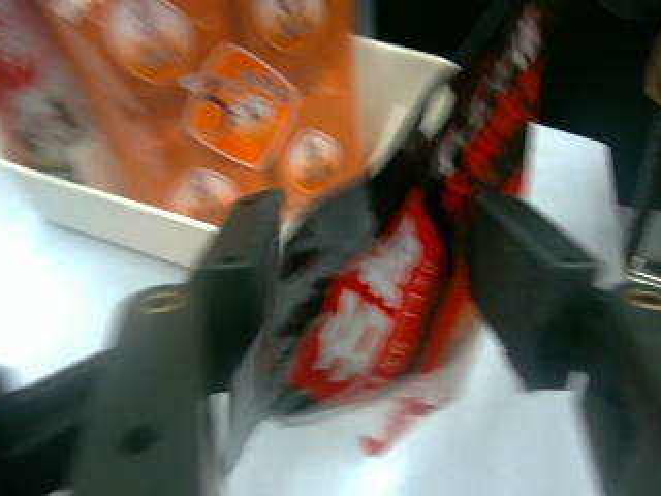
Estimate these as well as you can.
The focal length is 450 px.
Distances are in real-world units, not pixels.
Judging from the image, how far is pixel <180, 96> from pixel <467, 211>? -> 0.156 m.
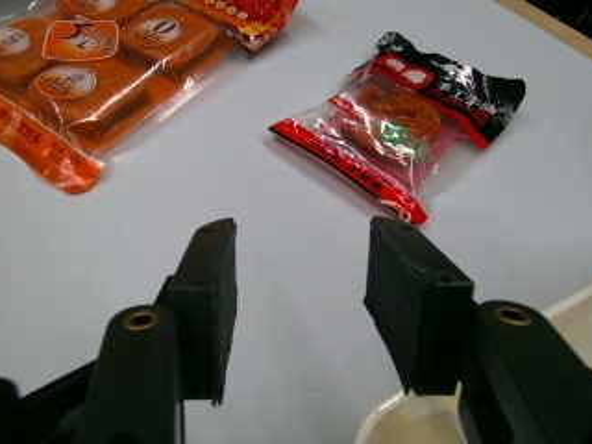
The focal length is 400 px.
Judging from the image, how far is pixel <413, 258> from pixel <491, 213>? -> 0.188 m.
